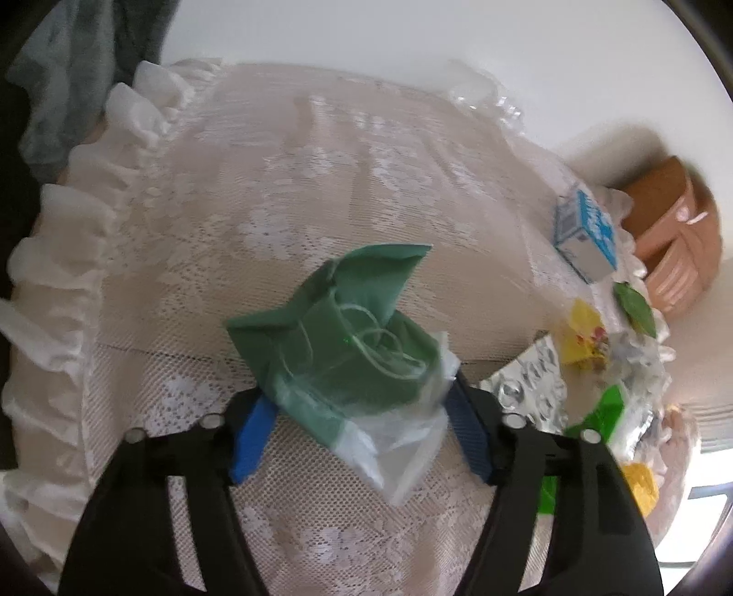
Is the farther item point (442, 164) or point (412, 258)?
point (442, 164)

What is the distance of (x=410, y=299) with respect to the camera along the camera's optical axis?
0.520ft

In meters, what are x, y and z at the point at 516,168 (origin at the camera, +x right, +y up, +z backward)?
(0.169, 0.143, -0.251)

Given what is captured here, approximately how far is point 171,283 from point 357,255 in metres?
0.100

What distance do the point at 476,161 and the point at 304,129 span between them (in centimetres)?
15.8

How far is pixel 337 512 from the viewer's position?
0.113 meters

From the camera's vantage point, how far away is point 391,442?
10.1cm

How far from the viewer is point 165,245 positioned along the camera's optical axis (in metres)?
0.127

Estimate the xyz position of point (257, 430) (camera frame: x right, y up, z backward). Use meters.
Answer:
(-0.034, -0.043, -0.081)

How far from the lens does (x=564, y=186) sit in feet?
0.935

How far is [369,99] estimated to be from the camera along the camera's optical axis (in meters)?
0.217

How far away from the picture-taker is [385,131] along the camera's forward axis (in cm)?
20.4

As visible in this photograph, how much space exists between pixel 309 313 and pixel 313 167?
123mm

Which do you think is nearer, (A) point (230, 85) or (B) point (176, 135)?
(B) point (176, 135)

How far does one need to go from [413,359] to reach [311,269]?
0.256 feet

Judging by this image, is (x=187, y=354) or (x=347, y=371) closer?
(x=347, y=371)

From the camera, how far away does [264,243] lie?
0.144m

